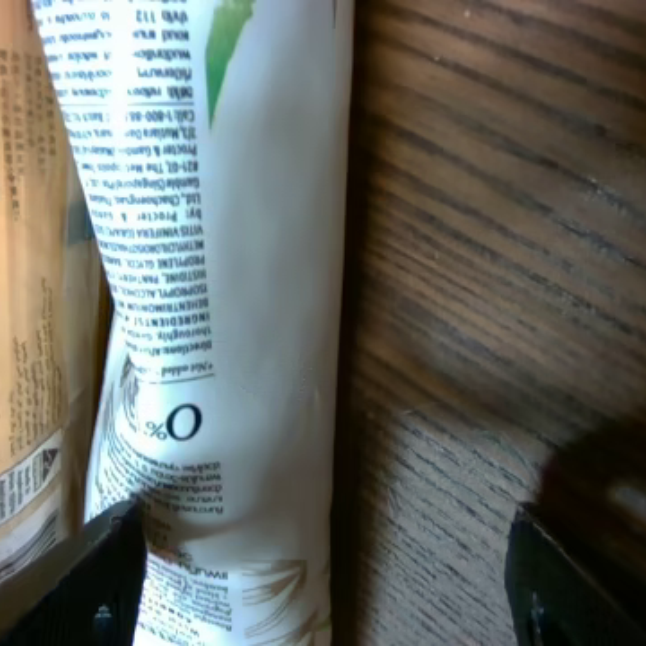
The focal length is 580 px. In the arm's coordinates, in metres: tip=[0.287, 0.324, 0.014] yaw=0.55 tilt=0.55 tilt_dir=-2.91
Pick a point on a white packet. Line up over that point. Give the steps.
White packet: at (203, 81)
Spot straight below the gripper: (382, 472)
Offset right in the image ≈ -0.007 m
Offset up in the image ≈ 0.067 m
Image right, in the arm's axes = (cos(yaw), sin(yaw)) = (cos(0.55), sin(0.55)) = (0.853, 0.523)
Image up, in the arm's axes = (-sin(yaw), cos(yaw)) = (-0.523, 0.853)
Move = offset right · image right + offset up · image up = -0.007 · (0.853, 0.523) + 0.067 · (-0.523, 0.853) = (-0.041, 0.053) m
New position = tip + move = (0.287, 0.324) + (-0.041, 0.053) = (0.246, 0.377) m
Distance to move = √((-0.041)² + 0.053²) = 0.067 m
Lined up before moving (within 0.02 m)? 0.067 ≥ 0.02, so no
